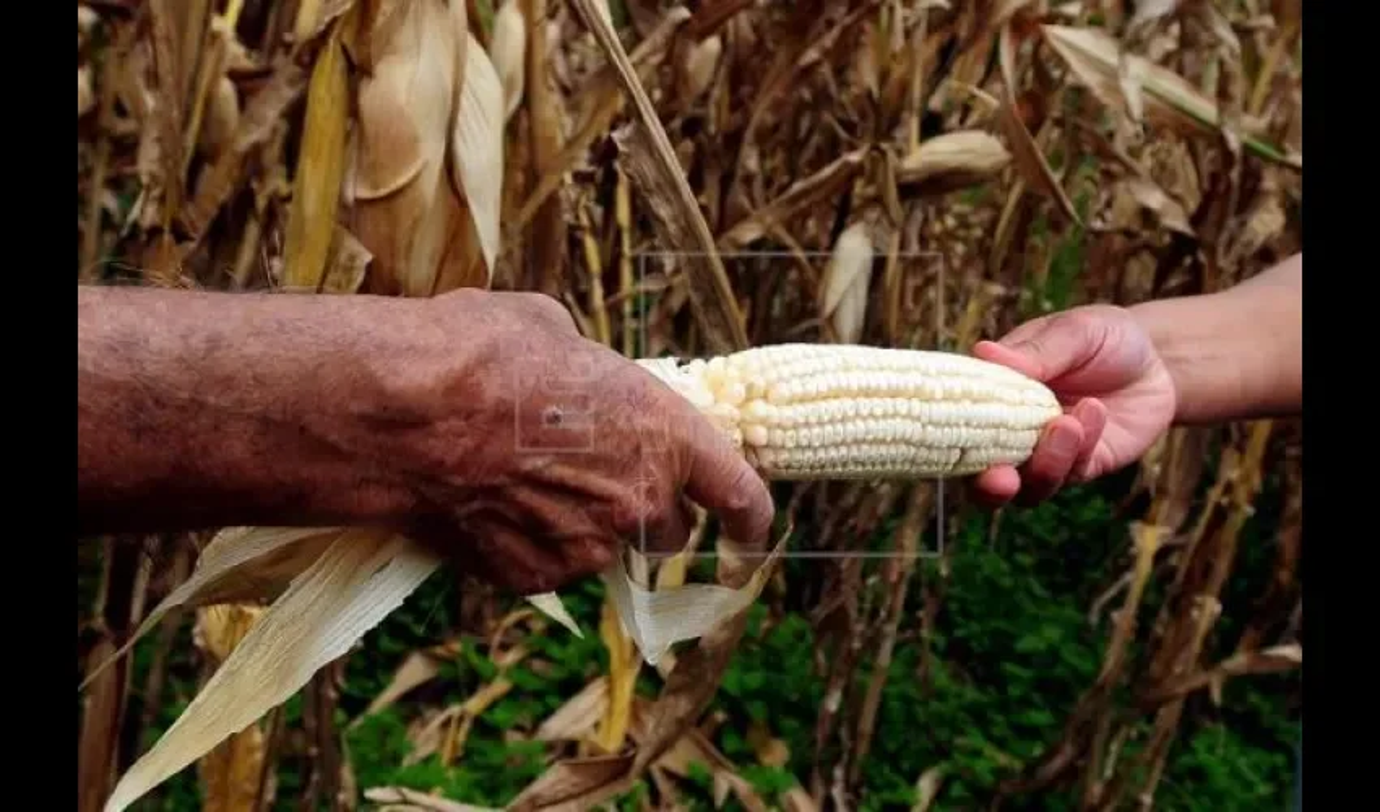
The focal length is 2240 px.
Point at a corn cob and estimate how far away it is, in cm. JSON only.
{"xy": [864, 410], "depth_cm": 84.8}
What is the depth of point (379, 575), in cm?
82.5
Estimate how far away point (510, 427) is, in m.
0.790
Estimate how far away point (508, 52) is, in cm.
107.8
